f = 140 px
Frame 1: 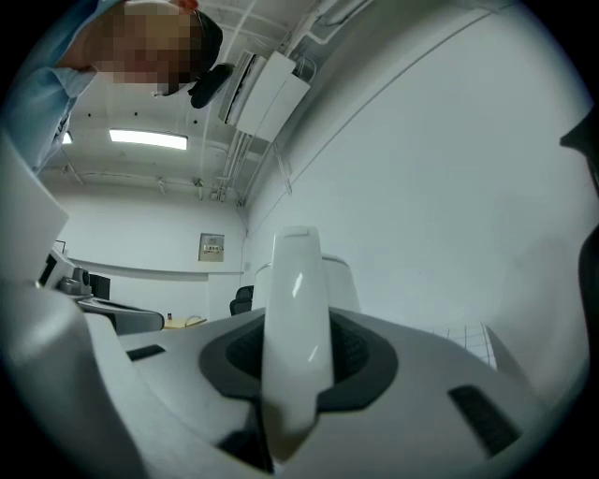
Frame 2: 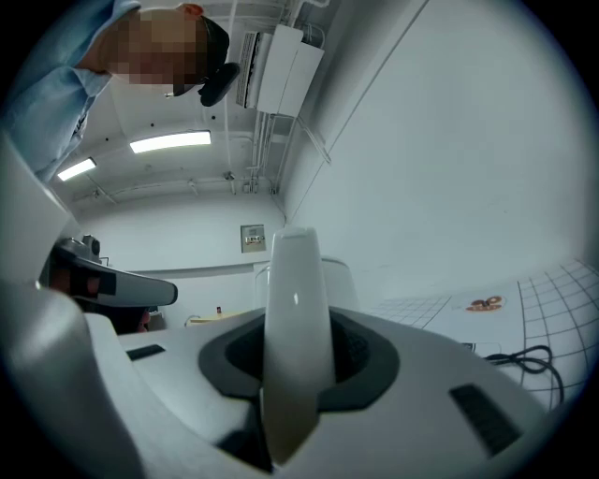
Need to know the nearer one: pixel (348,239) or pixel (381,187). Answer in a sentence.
In the comparison between pixel (348,239) and pixel (381,187), the closer to the camera is pixel (381,187).
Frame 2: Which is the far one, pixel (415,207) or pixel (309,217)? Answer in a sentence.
Of the pair pixel (415,207) and pixel (309,217), the one farther out is pixel (309,217).
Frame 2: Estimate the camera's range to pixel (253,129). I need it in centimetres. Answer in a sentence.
Pixel (253,129) sits 155 centimeters from the camera.
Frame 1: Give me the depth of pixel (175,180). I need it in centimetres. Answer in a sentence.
Pixel (175,180) has a depth from the camera of 177 centimeters.
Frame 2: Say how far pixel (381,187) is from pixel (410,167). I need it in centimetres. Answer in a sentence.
Going straight from pixel (381,187) to pixel (410,167) covers 22 centimeters.
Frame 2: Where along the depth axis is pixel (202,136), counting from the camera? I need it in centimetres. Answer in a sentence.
The distance between the camera and pixel (202,136) comes out to 122 centimeters.
